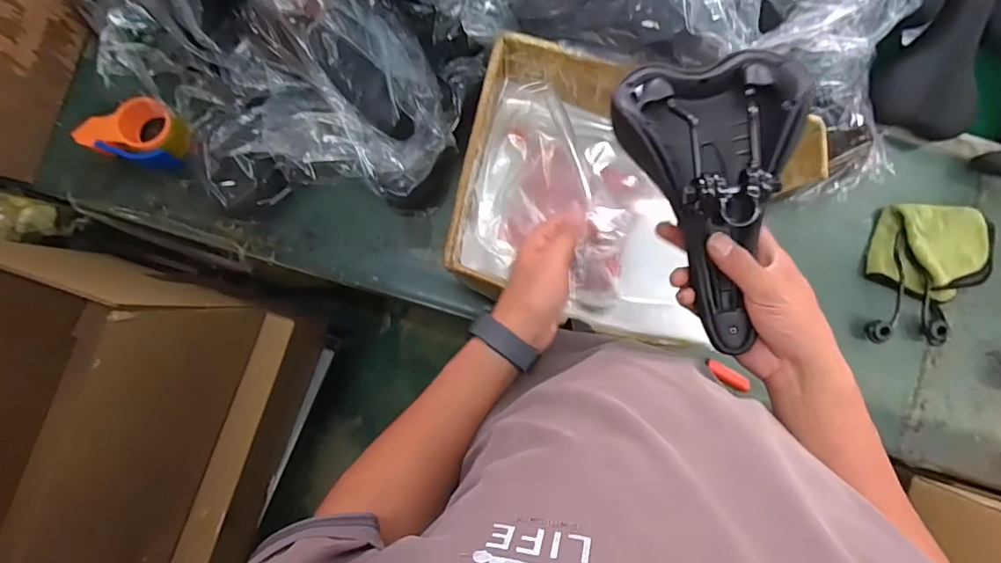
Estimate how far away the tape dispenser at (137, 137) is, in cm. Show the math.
Edges: (71, 131), (183, 161)
Actual size ≈ 17.8 cm
Apparent size = √((183 − 71)² + (161 − 131)²) = 116 px
Focal length ≈ 500 px
Depth = focal length × actual size / apparent size = 500 × 17.8 / 116 = 76.7 cm
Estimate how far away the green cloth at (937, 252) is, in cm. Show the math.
Edges: (864, 253), (992, 252)
Actual size ≈ 20.4 cm
Apparent size = √((992 − 864)² + (253 − 252)²) = 128 px
Depth = focal length × actual size / apparent size = 500 × 20.4 / 128 = 79.7 cm
